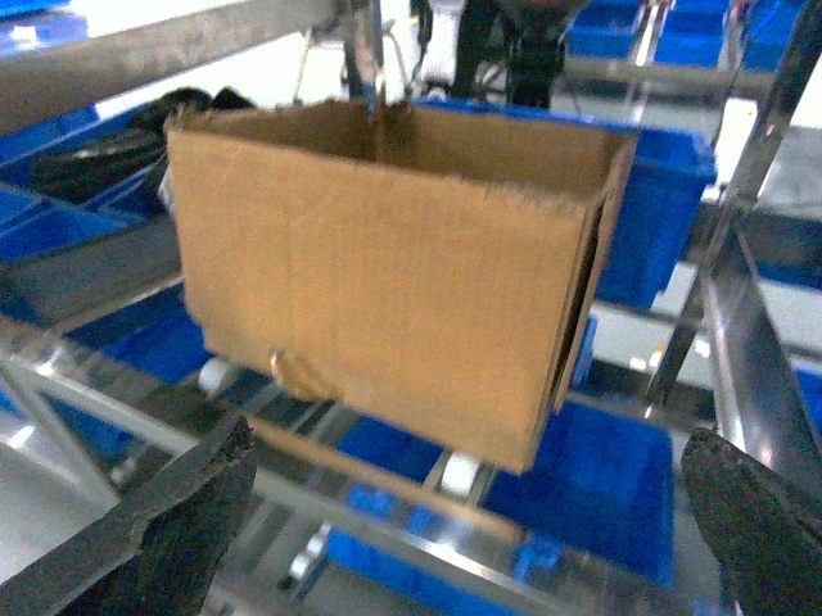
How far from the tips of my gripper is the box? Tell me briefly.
Measured at the fingertips, my distance to the box is 9.2 inches.

